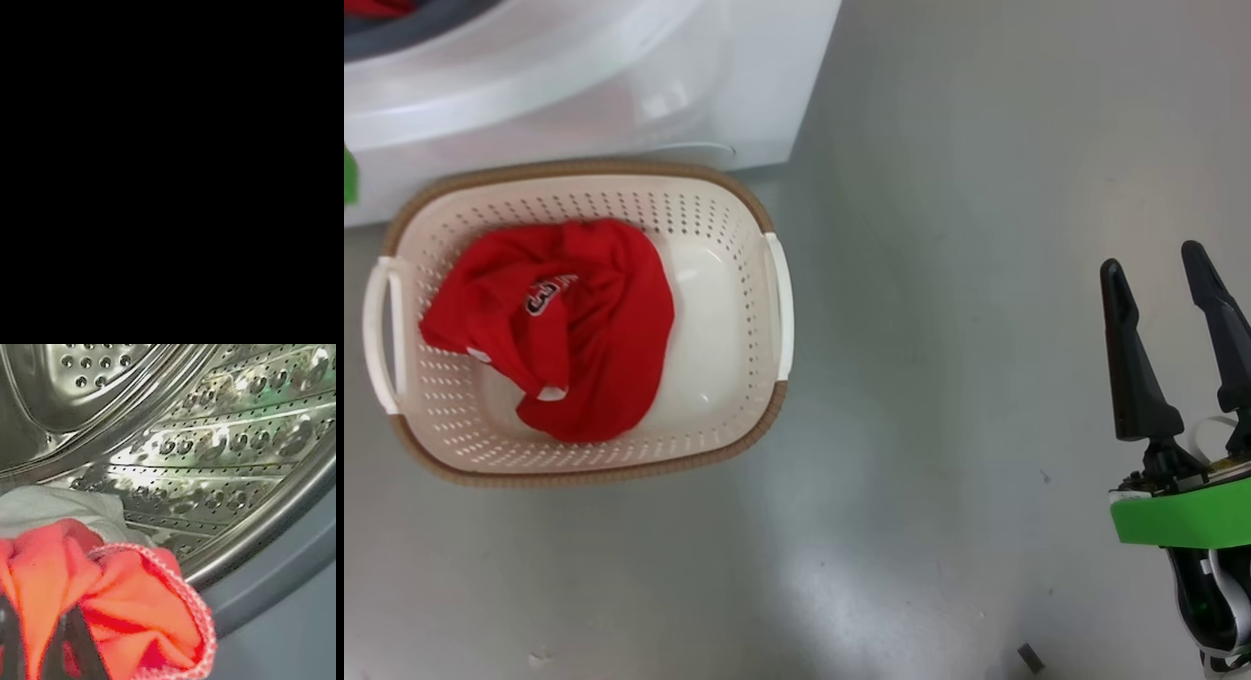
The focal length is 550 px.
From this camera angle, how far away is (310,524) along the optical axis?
20.0 cm

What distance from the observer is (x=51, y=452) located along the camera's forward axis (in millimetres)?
439

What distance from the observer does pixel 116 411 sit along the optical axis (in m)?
0.449

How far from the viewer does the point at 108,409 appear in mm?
447

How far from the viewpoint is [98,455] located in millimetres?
436

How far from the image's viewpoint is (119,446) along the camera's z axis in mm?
431
